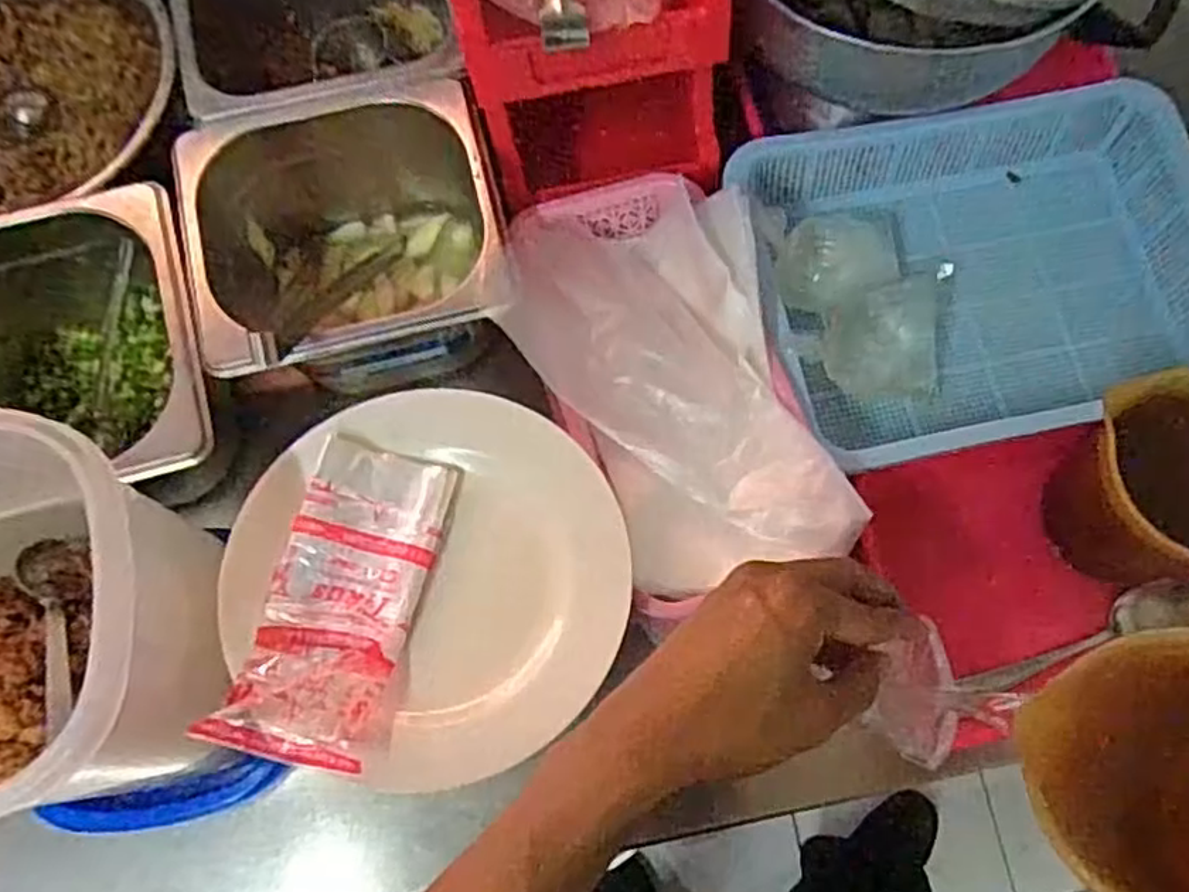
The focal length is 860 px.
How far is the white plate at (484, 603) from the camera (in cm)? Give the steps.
Endpoints: (216, 590), (630, 590)
Physical size ≈ 20.7 cm
Size in pixels = 630 - 216 = 414 px
Depth = focal length * physical size / size in pixels = 860 * 20.7 / 414 = 43.0 cm
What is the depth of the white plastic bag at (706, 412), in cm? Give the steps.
Endpoints: (550, 201), (709, 590)
Physical size ≈ 24.7 cm
Size in pixels = sqrt((709 - 550)^2 + (590 - 201)^2) = 420 px
Depth = focal length * physical size / size in pixels = 860 * 24.7 / 420 = 50.6 cm
